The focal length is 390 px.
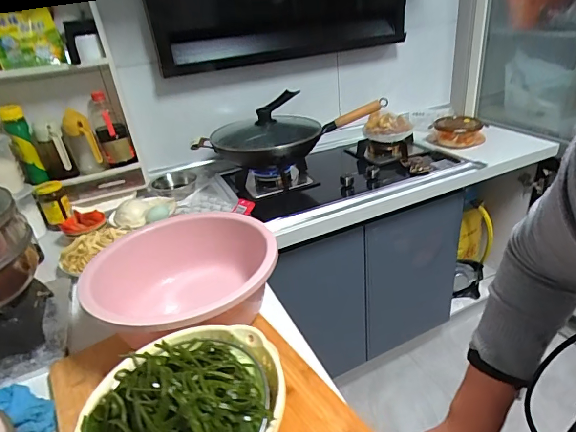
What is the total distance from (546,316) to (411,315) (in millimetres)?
1674

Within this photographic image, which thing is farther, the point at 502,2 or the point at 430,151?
the point at 502,2

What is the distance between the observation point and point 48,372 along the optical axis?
0.683m

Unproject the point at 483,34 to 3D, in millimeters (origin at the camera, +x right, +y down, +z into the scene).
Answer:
(907, -839, 1750)

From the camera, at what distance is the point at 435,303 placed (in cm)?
200.4

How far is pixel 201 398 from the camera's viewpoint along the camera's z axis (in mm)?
387

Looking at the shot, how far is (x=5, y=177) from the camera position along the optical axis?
1001mm

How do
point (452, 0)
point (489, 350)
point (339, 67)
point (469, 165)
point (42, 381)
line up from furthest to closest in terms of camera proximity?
point (452, 0)
point (339, 67)
point (469, 165)
point (42, 381)
point (489, 350)

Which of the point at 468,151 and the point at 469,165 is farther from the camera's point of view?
the point at 468,151

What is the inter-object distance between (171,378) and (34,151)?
3.058 ft

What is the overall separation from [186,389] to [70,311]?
54.6cm

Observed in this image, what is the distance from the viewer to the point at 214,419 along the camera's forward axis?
38.7 centimetres

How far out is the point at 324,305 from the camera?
1.623m

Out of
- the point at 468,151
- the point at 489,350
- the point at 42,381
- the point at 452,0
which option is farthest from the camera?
the point at 452,0

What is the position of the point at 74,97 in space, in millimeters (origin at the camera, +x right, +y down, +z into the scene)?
(-556, -311, 1070)

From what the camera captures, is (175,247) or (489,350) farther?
(175,247)

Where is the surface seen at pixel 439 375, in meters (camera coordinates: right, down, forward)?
(0.609, 0.638, 1.531)

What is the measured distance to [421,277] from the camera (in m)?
1.901

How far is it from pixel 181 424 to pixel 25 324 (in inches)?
19.77

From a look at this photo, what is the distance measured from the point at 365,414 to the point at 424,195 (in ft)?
2.687

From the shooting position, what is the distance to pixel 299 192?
1.236 m

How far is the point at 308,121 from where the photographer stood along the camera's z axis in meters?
1.257

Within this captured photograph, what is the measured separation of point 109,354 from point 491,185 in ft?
4.800
